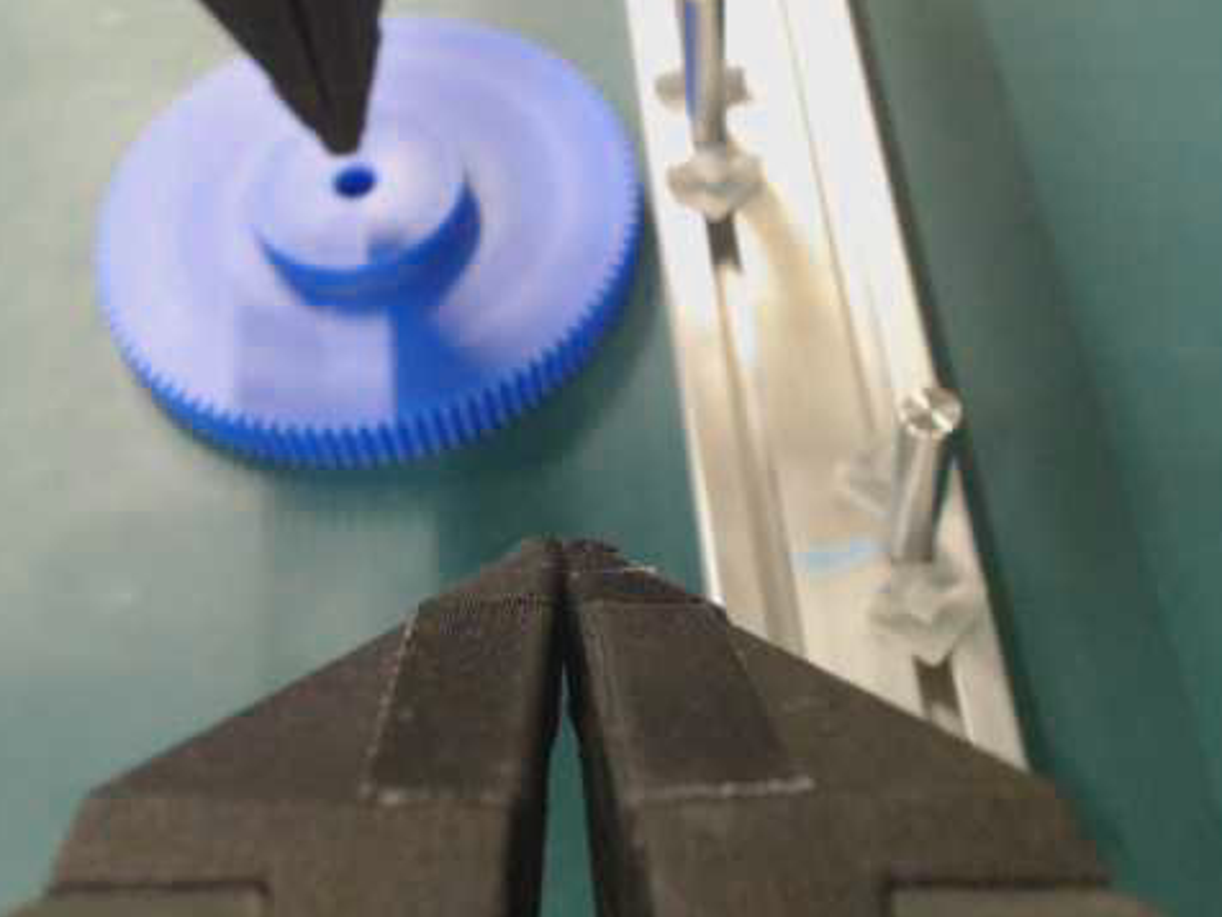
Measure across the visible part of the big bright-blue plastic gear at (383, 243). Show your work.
True size ≈ 13.2 cm
Endpoints: (105, 318), (636, 176)
Apparent size = sqrt((636 - 105)^2 + (318 - 176)^2) = 550 px
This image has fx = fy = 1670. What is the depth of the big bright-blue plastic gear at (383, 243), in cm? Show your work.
Distance = focal length * true size / apparent size = 1670 * 13.2 / 550 = 40.1 cm
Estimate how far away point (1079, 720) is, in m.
0.338
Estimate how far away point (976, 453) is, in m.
0.371
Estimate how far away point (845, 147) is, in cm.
39.3
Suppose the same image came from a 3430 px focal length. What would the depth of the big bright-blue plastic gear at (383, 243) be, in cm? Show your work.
Distance = focal length * true size / apparent size = 3430 * 13.2 / 550 = 82.3 cm
